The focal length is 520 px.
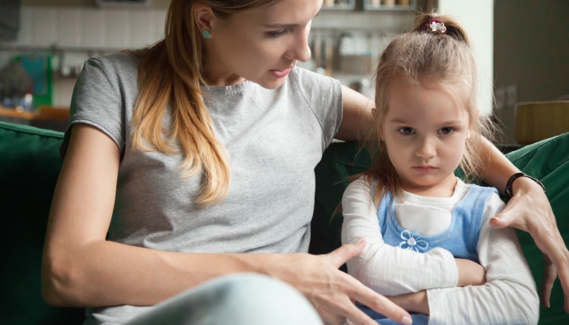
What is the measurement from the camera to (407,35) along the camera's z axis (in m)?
1.10

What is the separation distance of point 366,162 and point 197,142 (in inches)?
18.5

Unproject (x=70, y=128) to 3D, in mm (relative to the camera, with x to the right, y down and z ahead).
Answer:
(-407, -64, 979)

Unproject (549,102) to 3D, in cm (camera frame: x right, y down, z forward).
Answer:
(71, -16, 138)

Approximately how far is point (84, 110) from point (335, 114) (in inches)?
22.1

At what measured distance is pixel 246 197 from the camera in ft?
3.39

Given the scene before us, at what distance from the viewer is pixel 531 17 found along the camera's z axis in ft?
9.03

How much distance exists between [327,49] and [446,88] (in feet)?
13.6

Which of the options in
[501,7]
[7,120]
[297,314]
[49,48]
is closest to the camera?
[297,314]

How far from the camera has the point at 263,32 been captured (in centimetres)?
100

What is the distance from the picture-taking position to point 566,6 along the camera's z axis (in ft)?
8.03

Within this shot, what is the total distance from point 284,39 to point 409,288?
52 centimetres

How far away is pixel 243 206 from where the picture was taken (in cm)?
103

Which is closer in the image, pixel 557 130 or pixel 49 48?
pixel 557 130

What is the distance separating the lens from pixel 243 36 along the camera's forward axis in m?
1.01

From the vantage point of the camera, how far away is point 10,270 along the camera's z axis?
1177 mm

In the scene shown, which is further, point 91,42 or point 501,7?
point 91,42

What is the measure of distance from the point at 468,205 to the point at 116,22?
4.63 m

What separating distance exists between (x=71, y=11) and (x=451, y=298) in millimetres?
4970

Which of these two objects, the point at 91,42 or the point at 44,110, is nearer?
the point at 44,110

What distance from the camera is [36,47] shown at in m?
4.90

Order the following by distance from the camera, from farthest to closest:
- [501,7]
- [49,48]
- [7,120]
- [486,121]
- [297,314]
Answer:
1. [49,48]
2. [7,120]
3. [501,7]
4. [486,121]
5. [297,314]

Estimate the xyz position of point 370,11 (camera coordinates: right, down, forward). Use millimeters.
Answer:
(843, -1483, 5066)
